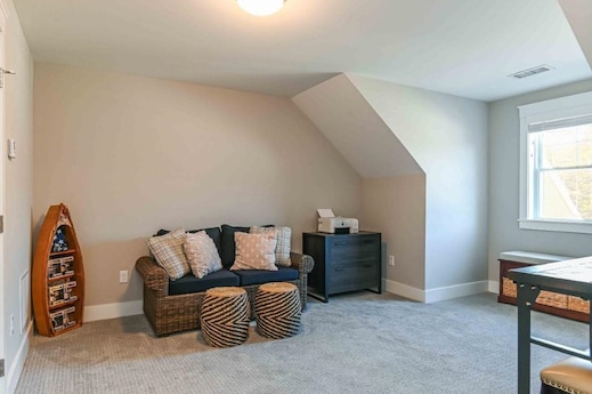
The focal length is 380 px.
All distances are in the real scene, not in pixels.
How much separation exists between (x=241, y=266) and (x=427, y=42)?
2.66 meters

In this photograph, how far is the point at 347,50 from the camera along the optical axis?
3280 mm

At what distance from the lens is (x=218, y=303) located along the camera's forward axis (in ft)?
10.1

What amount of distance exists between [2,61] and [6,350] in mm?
1590

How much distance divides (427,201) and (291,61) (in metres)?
2.23

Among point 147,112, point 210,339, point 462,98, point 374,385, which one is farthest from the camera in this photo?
point 462,98

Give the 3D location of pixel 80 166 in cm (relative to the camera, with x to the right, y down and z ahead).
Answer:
(-208, -30, 367)

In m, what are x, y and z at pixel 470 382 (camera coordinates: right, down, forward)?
(1.13, 1.19, 2.52)

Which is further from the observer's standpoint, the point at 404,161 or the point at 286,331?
the point at 404,161

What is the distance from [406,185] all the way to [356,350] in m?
2.31

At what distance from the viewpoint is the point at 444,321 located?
12.3 ft

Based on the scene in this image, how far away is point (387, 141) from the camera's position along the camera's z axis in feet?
14.5

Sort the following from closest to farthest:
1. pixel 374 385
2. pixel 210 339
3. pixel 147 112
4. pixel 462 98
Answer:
pixel 374 385 → pixel 210 339 → pixel 147 112 → pixel 462 98

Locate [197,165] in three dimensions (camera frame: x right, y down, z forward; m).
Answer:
(-1.09, -0.35, 4.24)

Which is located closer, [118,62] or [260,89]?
[118,62]

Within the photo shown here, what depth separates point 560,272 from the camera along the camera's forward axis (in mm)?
1577

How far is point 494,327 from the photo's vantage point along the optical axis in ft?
11.7

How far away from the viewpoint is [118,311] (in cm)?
378

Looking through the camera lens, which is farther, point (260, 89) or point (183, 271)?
point (260, 89)

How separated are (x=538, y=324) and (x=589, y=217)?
4.46ft

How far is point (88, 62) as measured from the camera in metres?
3.52

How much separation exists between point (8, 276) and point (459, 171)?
178 inches

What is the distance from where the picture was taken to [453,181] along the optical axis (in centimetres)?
469
